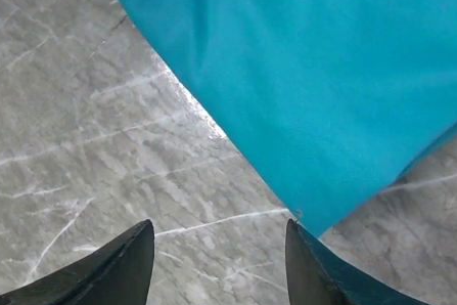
the teal cloth at (340, 55) left-right relation to gripper: right
the teal cloth at (340, 55) depth from viewpoint (meters): 0.212
